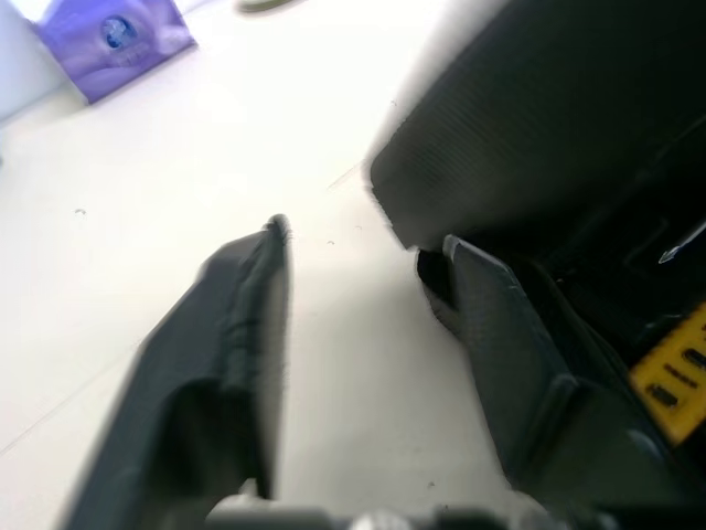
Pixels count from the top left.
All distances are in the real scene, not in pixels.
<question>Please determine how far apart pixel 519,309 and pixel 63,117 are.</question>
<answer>52.2 cm.</answer>
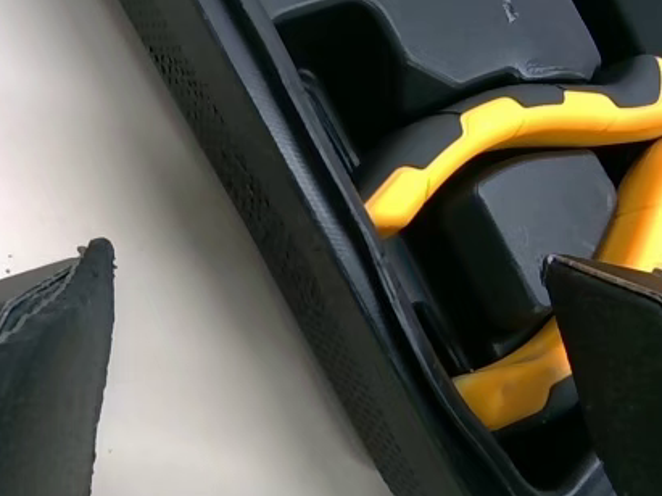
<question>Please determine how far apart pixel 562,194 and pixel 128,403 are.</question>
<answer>8.7 cm.</answer>
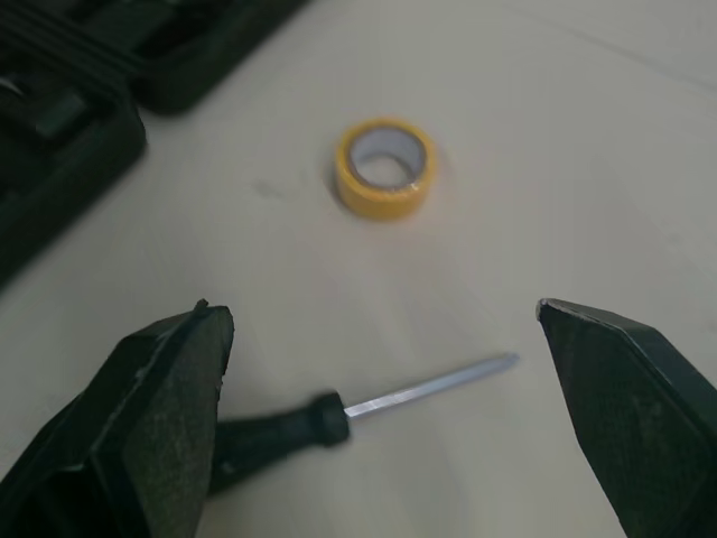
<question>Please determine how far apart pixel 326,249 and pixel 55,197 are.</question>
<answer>11.5 cm.</answer>
